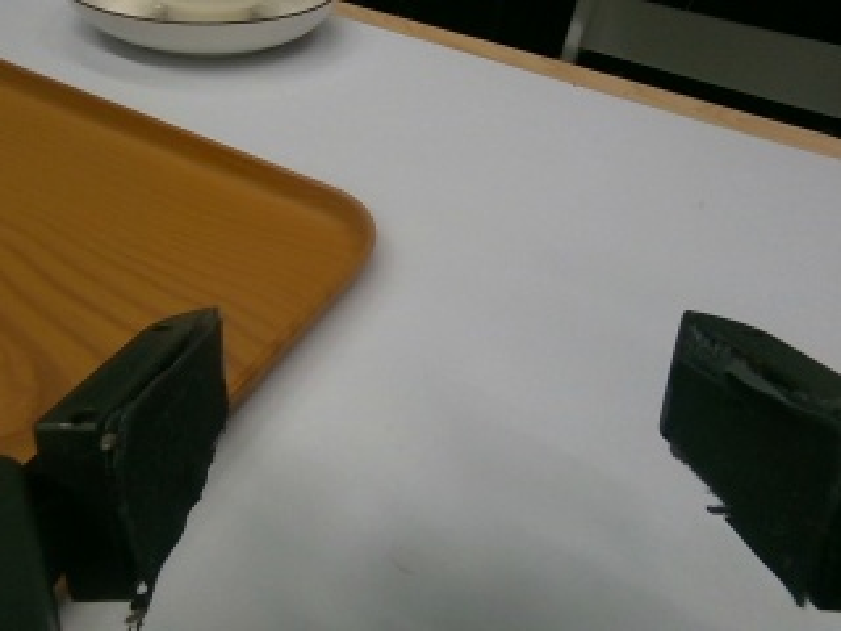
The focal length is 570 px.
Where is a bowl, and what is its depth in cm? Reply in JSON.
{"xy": [193, 27], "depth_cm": 32.1}
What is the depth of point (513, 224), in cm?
26.4
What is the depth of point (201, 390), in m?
0.083
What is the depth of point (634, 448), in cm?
18.1
